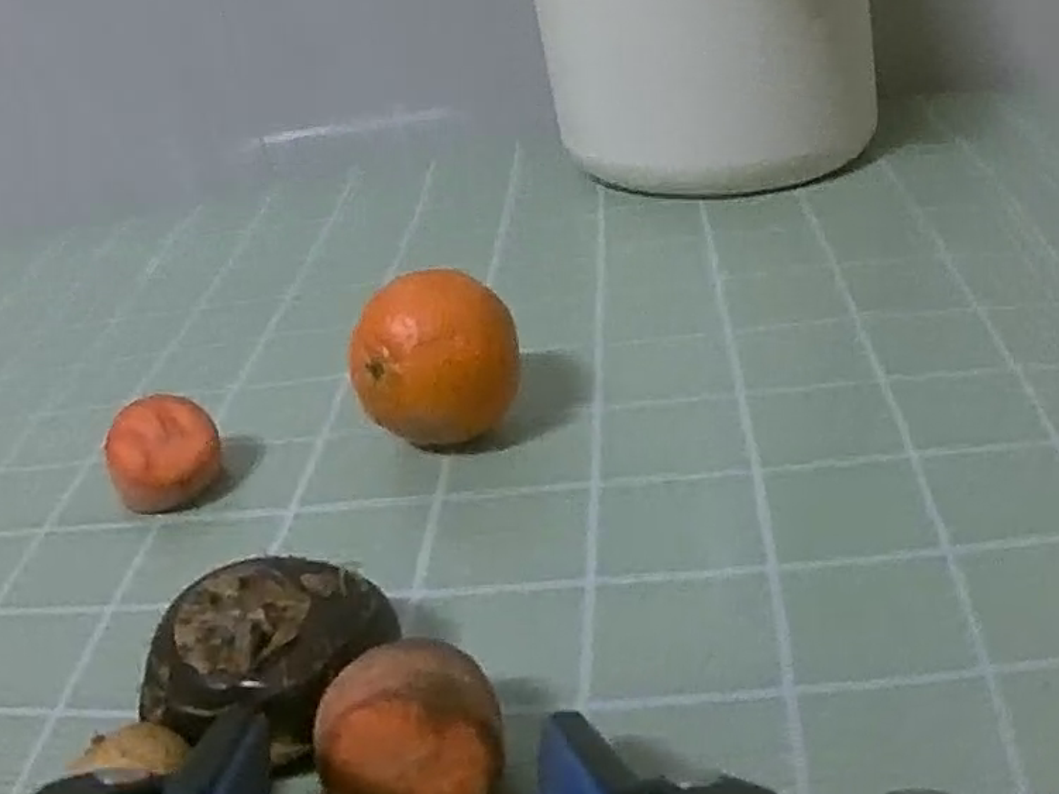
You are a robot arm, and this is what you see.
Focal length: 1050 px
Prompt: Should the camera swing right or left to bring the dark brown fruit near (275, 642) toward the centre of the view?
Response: left

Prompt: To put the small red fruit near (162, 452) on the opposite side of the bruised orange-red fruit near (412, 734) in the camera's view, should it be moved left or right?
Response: right

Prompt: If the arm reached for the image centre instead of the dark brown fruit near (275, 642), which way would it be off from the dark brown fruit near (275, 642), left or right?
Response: right

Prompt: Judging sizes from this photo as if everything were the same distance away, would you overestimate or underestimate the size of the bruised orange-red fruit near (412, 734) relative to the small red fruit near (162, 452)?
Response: overestimate

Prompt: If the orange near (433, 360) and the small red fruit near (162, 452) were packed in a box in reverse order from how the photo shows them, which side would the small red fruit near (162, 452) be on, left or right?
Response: right

